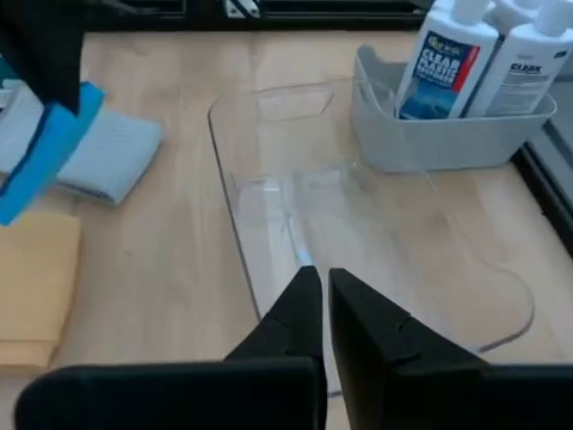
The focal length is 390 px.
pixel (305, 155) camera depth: 0.449 meters
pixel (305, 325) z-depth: 0.070 meters
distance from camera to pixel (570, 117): 1.904 meters
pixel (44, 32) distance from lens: 0.222 meters
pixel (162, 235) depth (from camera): 0.376 meters
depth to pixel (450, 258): 0.378 meters
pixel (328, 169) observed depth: 0.440 meters
